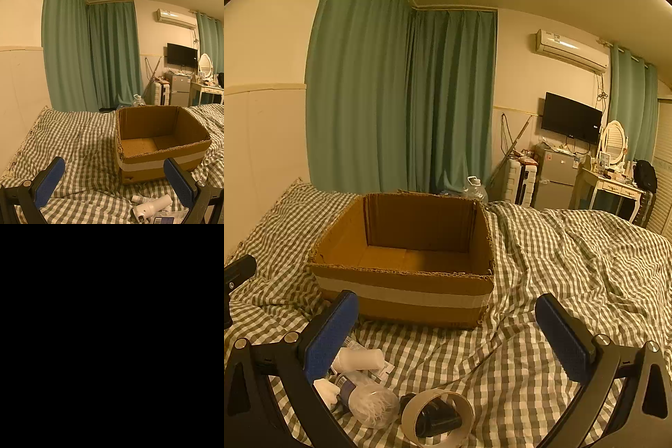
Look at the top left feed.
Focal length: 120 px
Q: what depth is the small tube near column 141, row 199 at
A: It's 25.0 cm away.
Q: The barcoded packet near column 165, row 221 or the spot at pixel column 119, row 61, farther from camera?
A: The spot at pixel column 119, row 61.
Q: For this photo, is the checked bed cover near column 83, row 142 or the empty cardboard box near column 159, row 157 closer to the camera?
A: The empty cardboard box sits closer.
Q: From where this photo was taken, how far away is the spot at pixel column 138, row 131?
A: I'd estimate 48.3 cm.
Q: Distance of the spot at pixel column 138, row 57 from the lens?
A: The depth is 211.3 cm.
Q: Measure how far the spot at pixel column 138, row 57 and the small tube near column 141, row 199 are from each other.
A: They're about 230.4 cm apart.
